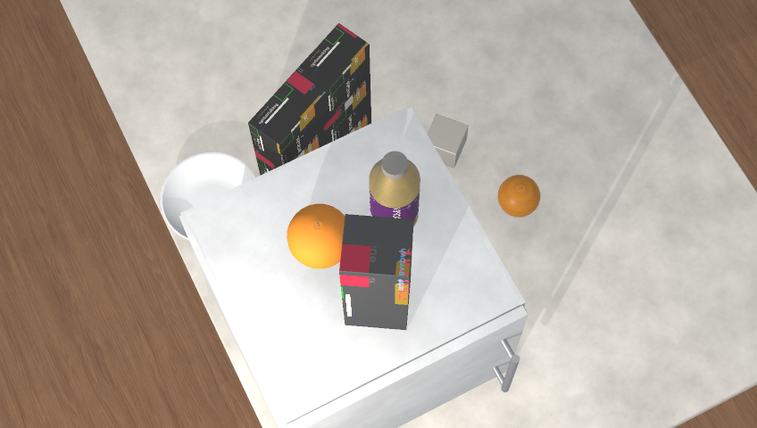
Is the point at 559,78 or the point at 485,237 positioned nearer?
the point at 485,237

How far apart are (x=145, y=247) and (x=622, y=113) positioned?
1254 millimetres

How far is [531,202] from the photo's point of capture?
1859mm

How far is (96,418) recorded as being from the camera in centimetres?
268.3

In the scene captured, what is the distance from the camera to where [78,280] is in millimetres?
2795

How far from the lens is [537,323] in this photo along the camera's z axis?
6.046ft

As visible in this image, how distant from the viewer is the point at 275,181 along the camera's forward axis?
1.630m

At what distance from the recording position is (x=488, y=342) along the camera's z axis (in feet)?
5.236

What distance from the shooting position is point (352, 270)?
1.373 m

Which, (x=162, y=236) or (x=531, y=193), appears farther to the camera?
(x=162, y=236)

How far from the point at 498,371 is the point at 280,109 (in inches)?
18.19

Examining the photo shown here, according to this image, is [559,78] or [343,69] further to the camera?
[559,78]

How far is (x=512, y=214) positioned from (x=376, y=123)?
315 millimetres

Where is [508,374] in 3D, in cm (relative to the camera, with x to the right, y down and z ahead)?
(16.8, 20.8, 166.3)

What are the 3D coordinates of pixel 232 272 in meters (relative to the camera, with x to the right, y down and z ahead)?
(-0.180, 0.072, 1.586)

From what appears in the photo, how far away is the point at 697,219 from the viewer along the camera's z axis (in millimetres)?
1899

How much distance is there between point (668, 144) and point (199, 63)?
730mm
